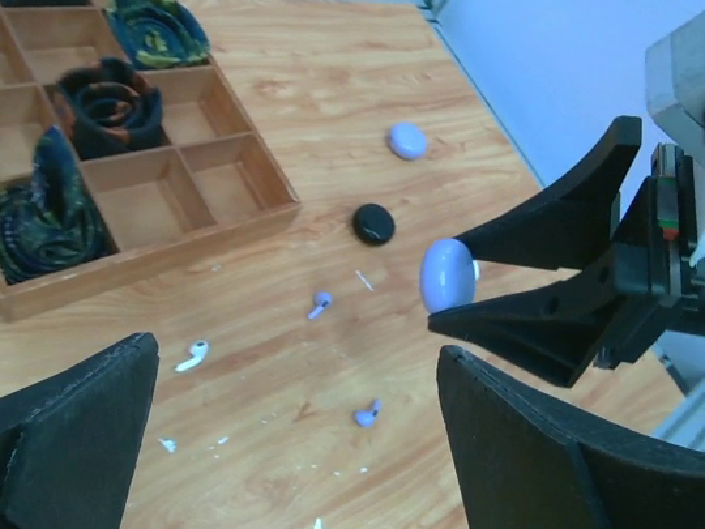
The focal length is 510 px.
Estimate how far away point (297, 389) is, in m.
0.44
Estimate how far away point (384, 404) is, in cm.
47.0
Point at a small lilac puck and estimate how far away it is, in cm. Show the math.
Location: (406, 139)
Edges: (407, 122), (407, 160)
Apparent size = 160 - 122 = 38 px
True size: about 5.0 cm
Depth = focal length * true size / apparent size = 510 * 5.0 / 38 = 67.1 cm
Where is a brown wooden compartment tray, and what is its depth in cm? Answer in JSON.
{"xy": [150, 261], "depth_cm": 40.5}
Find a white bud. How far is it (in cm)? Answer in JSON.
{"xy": [197, 355], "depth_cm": 41.3}
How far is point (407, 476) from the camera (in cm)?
44.8
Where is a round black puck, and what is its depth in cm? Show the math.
Location: (374, 221)
Edges: (361, 207), (385, 242)
Apparent size = sqrt((385 - 361)^2 + (242 - 207)^2) = 42 px
True size: about 4.6 cm
Depth = focal length * true size / apparent size = 510 * 4.6 / 42 = 55.9 cm
